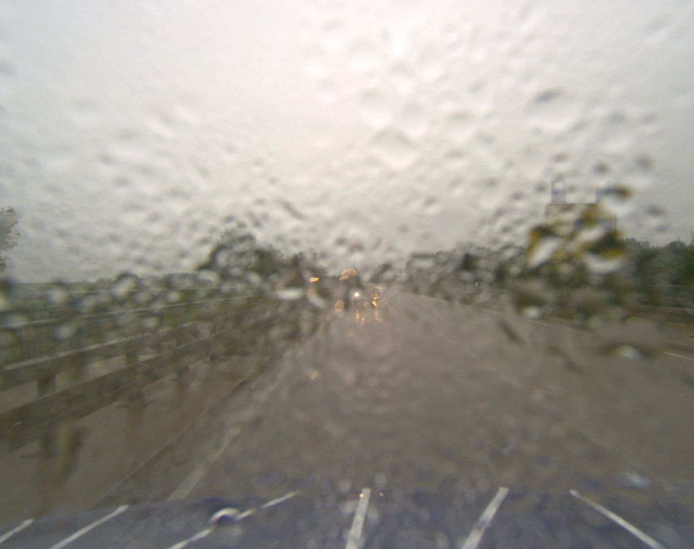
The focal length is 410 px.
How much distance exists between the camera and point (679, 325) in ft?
27.5

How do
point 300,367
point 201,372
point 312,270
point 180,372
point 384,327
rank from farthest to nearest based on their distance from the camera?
point 312,270 → point 384,327 → point 300,367 → point 201,372 → point 180,372

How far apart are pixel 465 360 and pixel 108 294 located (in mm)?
14194

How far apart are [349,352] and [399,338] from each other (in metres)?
2.77

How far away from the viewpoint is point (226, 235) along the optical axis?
3089 centimetres

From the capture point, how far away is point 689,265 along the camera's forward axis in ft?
61.1

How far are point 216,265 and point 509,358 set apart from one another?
25.8 m

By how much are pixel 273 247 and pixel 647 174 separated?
3347 cm

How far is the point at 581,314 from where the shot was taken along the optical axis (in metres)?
11.9

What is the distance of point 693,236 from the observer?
17.4 m

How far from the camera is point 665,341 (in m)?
8.76

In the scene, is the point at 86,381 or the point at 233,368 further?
the point at 233,368

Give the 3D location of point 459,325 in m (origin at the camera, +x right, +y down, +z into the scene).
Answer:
(4.04, 1.82, 14.09)

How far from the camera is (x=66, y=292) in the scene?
50.2ft

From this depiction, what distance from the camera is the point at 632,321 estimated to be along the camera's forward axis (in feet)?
32.6

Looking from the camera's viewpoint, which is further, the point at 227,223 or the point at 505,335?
the point at 227,223

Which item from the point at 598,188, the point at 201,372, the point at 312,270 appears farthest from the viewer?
the point at 312,270

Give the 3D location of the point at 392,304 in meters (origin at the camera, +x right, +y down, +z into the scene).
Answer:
(3.42, 2.17, 29.09)

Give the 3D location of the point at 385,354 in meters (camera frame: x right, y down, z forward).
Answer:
(0.92, 1.86, 9.27)

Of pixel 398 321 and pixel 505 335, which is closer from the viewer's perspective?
pixel 505 335

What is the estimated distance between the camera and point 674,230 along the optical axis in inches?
574

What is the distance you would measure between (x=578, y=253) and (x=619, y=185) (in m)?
3.07

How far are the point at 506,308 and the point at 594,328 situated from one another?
331 inches
